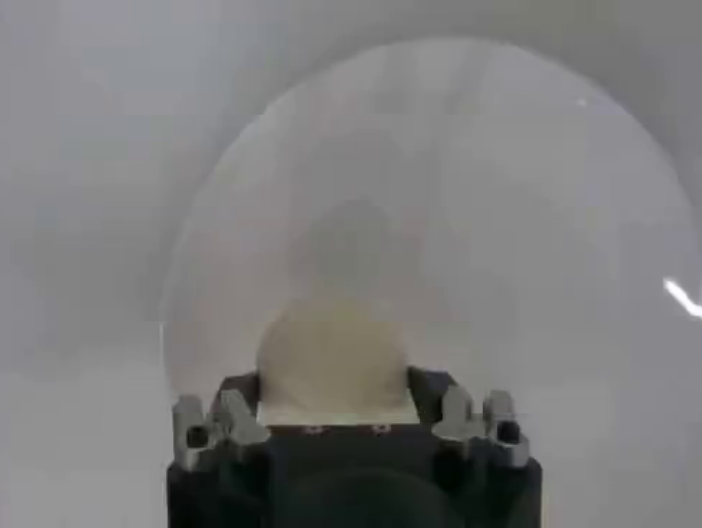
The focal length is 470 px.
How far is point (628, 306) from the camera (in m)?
0.274
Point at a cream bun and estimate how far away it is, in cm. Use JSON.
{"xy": [333, 359], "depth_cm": 19.6}
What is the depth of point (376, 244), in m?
0.260
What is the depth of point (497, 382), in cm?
27.4
